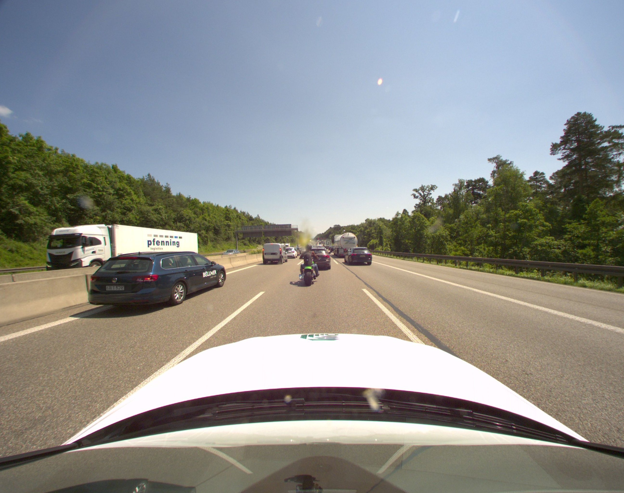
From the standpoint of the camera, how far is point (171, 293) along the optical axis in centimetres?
608

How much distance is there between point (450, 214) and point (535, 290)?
1891 inches

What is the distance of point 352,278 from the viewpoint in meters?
11.0

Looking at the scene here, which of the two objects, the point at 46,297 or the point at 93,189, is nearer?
the point at 46,297

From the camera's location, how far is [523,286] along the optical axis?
8.41 metres

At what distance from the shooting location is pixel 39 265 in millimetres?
24606

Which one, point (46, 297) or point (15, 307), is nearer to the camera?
point (15, 307)

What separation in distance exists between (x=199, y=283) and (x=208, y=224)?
2883 inches

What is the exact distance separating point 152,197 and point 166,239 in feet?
111

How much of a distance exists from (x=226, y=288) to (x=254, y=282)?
5.57 feet

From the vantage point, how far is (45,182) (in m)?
30.2

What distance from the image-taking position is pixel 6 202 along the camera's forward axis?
28657mm

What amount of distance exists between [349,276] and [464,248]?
24.1m

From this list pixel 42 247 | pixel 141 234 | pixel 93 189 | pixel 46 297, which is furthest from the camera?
pixel 93 189

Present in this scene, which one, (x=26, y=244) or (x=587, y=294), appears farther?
(x=26, y=244)

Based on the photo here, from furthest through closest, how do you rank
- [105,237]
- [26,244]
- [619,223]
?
[26,244], [619,223], [105,237]

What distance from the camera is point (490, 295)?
22.4 ft

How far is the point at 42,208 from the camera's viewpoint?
102ft

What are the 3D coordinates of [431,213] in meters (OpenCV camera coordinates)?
(27.86, -7.63, 56.53)

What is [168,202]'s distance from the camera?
5858 centimetres

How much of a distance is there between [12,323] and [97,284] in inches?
66.9

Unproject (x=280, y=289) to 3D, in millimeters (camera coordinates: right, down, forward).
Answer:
(-1270, 1573, 8287)

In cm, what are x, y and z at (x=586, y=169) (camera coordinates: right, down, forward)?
(3701, -1023, 3198)
